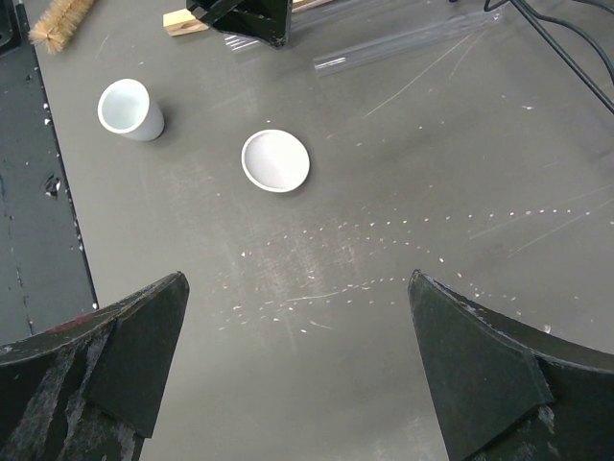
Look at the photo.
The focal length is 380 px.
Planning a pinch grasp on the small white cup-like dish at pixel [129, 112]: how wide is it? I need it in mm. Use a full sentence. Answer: The breadth of the small white cup-like dish at pixel [129, 112] is about 42 mm.
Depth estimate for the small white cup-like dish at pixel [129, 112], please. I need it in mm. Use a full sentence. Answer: From the viewpoint of this photo, the small white cup-like dish at pixel [129, 112] is 308 mm away.
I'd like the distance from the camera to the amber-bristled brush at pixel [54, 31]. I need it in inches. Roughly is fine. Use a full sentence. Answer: The range from the camera to the amber-bristled brush at pixel [54, 31] is 14 in.
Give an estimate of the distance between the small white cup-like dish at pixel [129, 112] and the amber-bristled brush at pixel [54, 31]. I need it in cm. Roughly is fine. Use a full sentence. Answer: From the small white cup-like dish at pixel [129, 112] to the amber-bristled brush at pixel [54, 31] it is 13 cm.
